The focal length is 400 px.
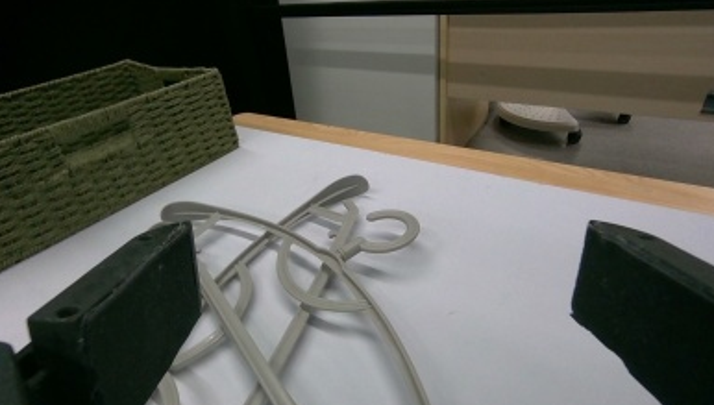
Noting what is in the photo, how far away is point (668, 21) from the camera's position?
1.11 metres

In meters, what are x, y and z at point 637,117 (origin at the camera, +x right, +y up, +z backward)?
(1.324, 0.402, -1.922)

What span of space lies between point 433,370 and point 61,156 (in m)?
0.44

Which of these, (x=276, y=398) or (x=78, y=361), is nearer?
(x=78, y=361)

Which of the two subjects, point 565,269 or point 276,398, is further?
point 565,269

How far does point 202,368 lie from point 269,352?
0.05m

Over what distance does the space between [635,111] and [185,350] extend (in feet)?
4.69

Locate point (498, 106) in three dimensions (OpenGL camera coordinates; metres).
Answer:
(0.656, 0.446, -1.885)

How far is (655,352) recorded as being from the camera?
0.08 metres

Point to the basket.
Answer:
(76,156)

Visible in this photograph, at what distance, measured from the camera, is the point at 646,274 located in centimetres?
7.7

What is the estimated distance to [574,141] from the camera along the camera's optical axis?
1.79 m

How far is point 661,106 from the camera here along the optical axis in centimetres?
121.4

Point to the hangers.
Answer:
(311, 267)

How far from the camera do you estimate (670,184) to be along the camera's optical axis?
450mm

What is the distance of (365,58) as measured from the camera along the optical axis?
163.1 cm

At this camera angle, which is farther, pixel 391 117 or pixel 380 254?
pixel 391 117

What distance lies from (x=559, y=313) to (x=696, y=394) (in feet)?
0.82

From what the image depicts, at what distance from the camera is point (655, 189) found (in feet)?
1.46
